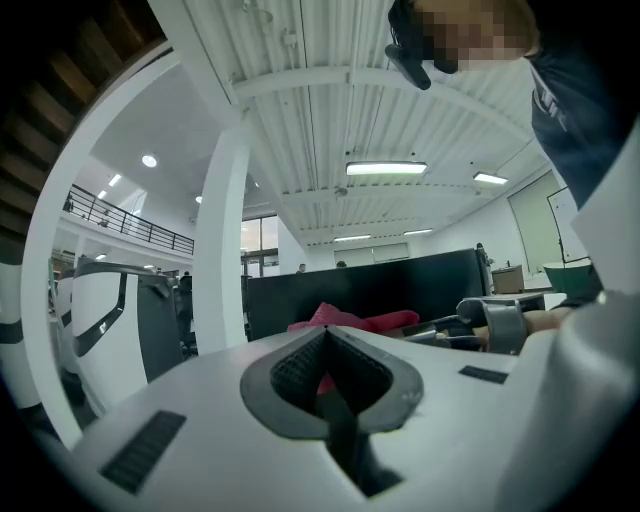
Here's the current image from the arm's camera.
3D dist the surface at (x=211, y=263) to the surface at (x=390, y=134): 2.36 metres
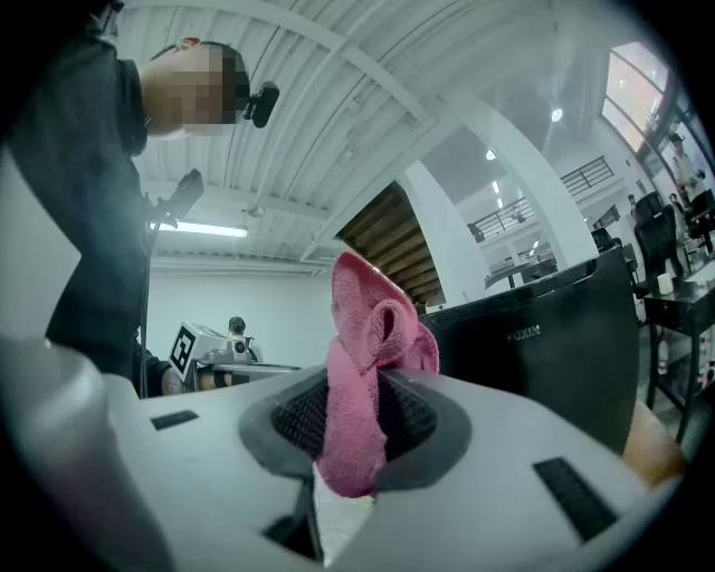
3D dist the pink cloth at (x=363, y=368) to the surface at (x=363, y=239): 2.79 metres
